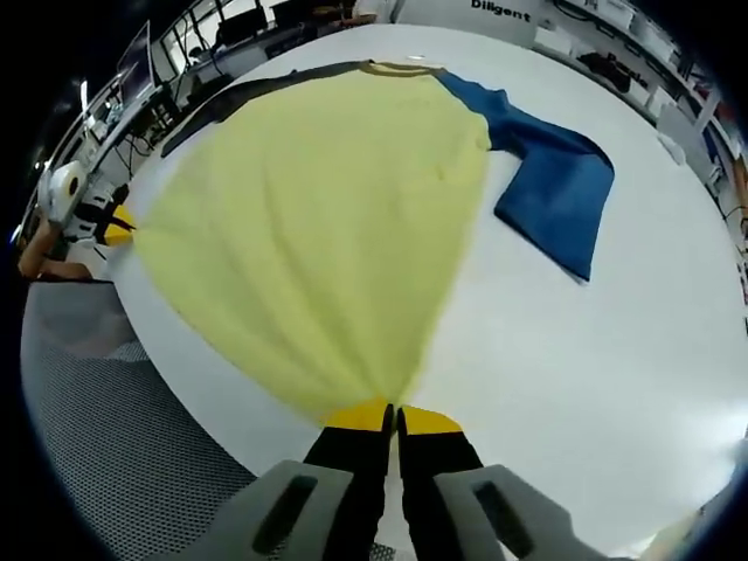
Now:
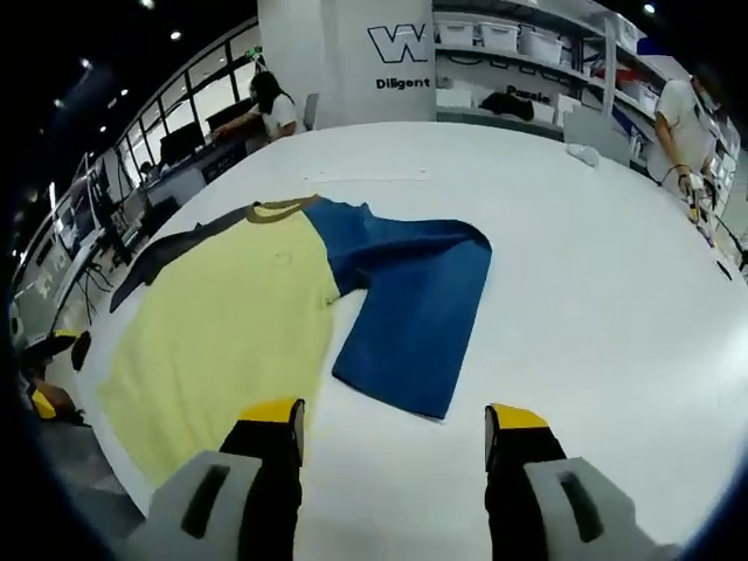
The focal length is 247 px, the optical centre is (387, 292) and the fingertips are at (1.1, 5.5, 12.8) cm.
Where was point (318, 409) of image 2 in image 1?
[473, 242]
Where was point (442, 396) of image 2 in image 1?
[586, 261]
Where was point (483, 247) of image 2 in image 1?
[608, 166]
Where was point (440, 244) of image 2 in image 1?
[575, 148]
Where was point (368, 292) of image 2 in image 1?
[522, 155]
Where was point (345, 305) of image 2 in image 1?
[498, 158]
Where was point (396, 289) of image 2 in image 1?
[549, 162]
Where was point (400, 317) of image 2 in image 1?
[554, 184]
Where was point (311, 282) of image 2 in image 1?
[462, 128]
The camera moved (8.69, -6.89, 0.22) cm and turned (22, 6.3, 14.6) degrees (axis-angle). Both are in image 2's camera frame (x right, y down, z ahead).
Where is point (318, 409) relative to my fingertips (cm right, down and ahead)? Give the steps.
In image 1: (473, 242)
Lens distortion: too large to triangulate
Depth ≈ 15.3 cm
Right of the camera ≈ -4.8 cm
Down from the camera ≈ 8.1 cm
Offset = (right, down, depth) - fingertips = (-4.8, 8.1, 15.3) - (1.1, 5.5, 12.8) = (-5.9, 2.6, 2.5) cm
Between the fingers? no
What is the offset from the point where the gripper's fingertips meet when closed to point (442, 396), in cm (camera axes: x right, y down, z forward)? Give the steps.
In image 1: (586, 261)
Lens distortion: too large to triangulate
Depth ≈ 15.2 cm
Right of the camera ≈ 3.7 cm
Down from the camera ≈ 7.0 cm
Offset = (right, down, depth) - fingertips = (3.7, 7.0, 15.2) - (1.1, 5.5, 12.8) = (2.6, 1.5, 2.4) cm
Between the fingers? no
